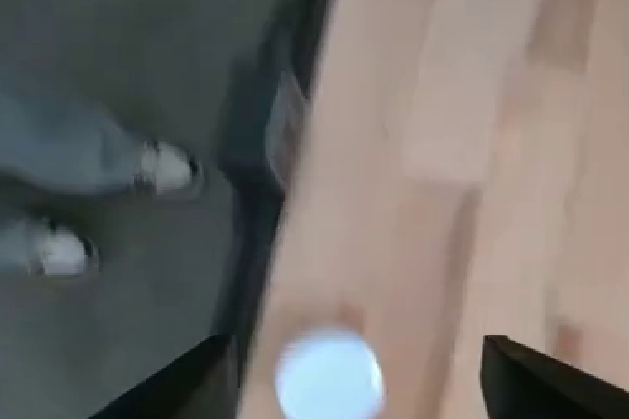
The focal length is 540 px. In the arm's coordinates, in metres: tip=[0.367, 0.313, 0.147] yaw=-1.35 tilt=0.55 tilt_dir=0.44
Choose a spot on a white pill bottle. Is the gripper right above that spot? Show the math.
White pill bottle: at (331, 385)
Spot straight below the gripper: (378, 357)
Gap right in the picture ~ -0.017 m
Gap up in the picture ~ -0.010 m
Picture right, in the arm's axes = (cos(yaw), sin(yaw)) = (cos(-1.35), sin(-1.35)) = (0.219, -0.976)
Picture up, in the arm's axes = (-sin(yaw), cos(yaw)) = (0.976, 0.219)
Move = gap right * picture right + gap up * picture up = -0.017 * (0.219, -0.976) + (-0.010) * (0.976, 0.219) = (-0.013, 0.014) m
Target = tip + move = (0.367, 0.313) + (-0.013, 0.014) = (0.354, 0.327) m
Length of the move = sqrt((-0.013)**2 + 0.014**2) = 0.019 m
Lined up (within 0.02 m)? 0.019 < 0.02, so yes
